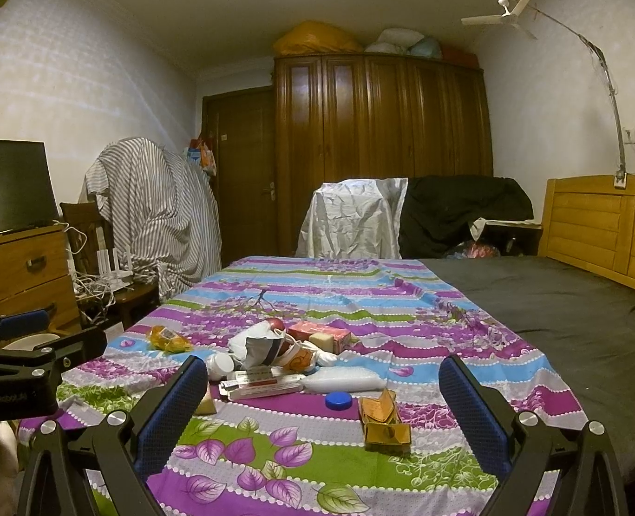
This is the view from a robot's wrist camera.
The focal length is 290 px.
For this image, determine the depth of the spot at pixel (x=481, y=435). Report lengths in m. I'd say 0.069 metres.
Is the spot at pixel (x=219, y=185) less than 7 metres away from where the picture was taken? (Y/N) Y.
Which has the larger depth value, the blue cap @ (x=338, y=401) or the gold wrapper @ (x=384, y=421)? The more distant is the blue cap.
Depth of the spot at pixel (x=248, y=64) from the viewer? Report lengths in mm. It's about 2579 millimetres away.
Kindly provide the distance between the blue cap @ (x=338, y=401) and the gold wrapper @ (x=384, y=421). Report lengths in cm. ~8.5 centimetres
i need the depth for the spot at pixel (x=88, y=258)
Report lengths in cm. Depth: 127.8 centimetres.
